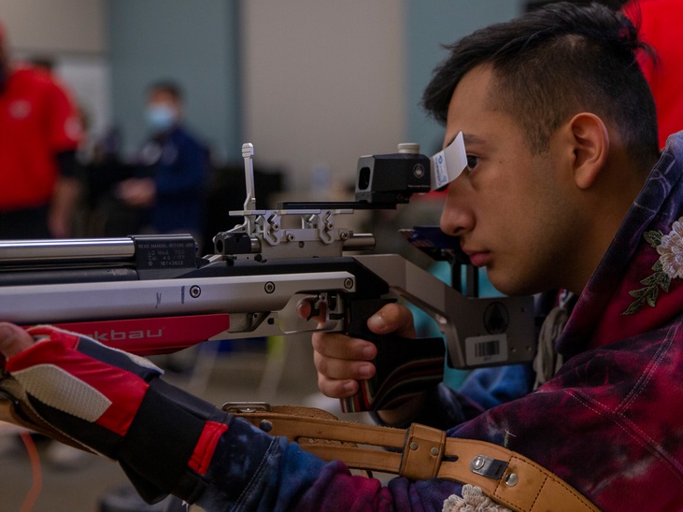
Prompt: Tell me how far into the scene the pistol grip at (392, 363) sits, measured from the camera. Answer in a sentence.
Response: The depth is 130.6 centimeters.

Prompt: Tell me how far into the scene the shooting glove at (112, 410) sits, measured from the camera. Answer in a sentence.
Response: The depth is 103.9 centimeters.

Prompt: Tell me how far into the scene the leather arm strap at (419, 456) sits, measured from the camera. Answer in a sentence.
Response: The depth is 110.0 centimeters.

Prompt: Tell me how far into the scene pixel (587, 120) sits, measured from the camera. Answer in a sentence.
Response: The depth is 116.7 centimeters.

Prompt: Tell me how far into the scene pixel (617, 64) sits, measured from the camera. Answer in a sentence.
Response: The depth is 121.6 centimeters.

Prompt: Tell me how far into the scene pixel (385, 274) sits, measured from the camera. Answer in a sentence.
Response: The depth is 129.9 centimeters.

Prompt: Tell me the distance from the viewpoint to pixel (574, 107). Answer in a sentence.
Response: It's roughly 118.3 centimeters from the lens.

